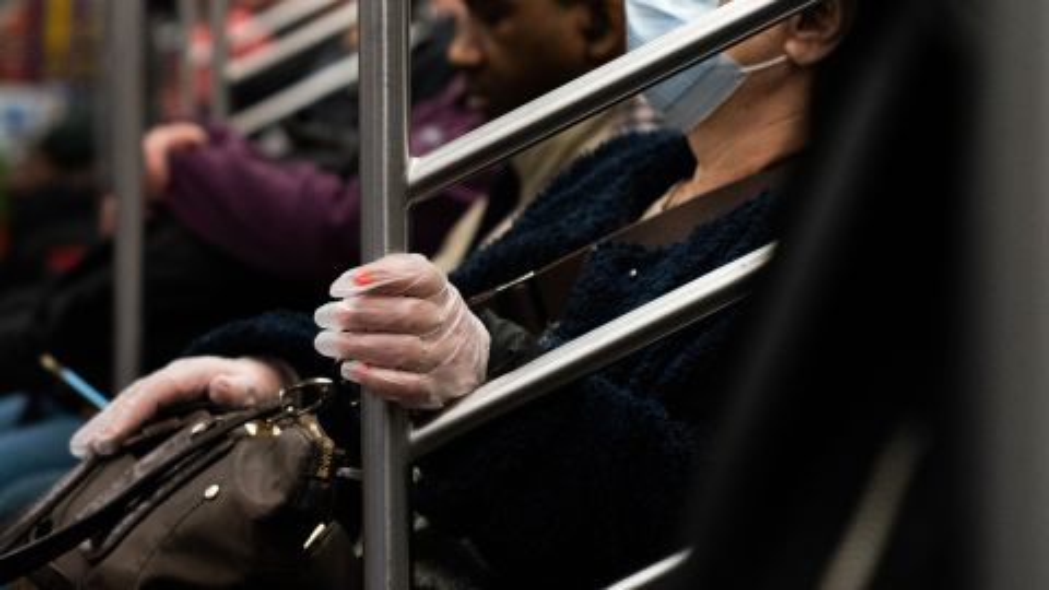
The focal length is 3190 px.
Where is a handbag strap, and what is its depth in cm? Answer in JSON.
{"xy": [645, 232], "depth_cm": 241.6}
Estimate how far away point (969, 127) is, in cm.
152.8
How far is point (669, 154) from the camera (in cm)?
265.0
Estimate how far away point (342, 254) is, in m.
3.546
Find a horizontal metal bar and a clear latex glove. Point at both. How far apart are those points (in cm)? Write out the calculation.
Horizontal metal bar: at (595, 350), depth ≈ 217.2 cm
Clear latex glove: at (175, 392), depth ≈ 245.5 cm
Offset in the image plane ≈ 31.8 cm
Depth offset = 245.5 - 217.2 = 28.3 cm
Straight-line distance = sqrt(offset in the image plane^2 + depth offset^2) = sqrt(31.8^2 + 28.3^2) = 42.6 cm
